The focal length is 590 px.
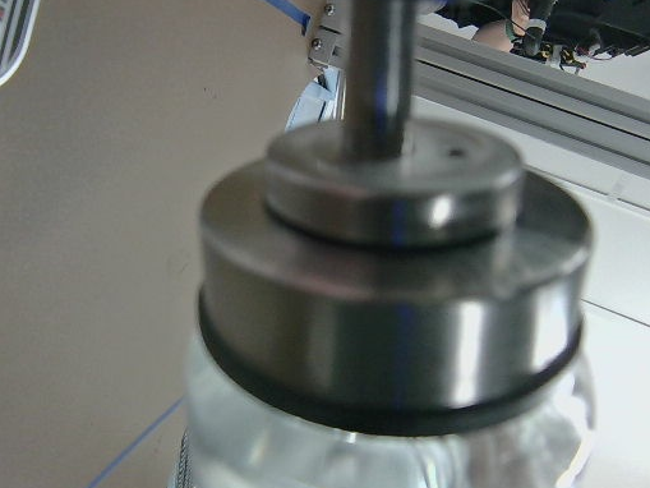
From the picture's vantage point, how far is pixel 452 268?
18.9 centimetres

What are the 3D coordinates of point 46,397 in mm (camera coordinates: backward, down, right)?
(-341, 89, -161)

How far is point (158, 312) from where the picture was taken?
18.14 inches

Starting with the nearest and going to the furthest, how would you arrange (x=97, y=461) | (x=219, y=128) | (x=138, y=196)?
(x=138, y=196)
(x=219, y=128)
(x=97, y=461)

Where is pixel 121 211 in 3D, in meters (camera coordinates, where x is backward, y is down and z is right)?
(-0.339, -0.019, -0.118)

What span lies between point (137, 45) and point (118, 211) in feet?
0.32

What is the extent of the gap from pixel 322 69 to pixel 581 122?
0.797ft

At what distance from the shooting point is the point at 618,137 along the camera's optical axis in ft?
1.67

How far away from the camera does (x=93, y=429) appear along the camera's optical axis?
1.406ft

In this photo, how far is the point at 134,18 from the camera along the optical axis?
0.27m

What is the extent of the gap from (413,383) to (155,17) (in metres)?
0.22

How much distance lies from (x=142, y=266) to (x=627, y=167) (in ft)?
1.34

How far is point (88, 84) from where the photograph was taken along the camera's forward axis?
261mm

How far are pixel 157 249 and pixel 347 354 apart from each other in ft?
0.89

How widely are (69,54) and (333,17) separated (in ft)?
1.12

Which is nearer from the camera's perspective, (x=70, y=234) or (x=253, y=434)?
(x=253, y=434)

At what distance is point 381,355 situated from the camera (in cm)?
16.8

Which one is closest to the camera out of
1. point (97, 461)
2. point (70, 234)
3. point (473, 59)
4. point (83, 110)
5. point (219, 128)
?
point (83, 110)

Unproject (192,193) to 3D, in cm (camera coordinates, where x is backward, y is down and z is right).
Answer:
(-42.7, -3.7, -9.7)

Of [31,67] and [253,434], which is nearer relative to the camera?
[253,434]

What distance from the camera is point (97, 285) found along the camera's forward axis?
0.35 meters

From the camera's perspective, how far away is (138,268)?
39.2 centimetres

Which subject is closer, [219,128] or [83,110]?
[83,110]
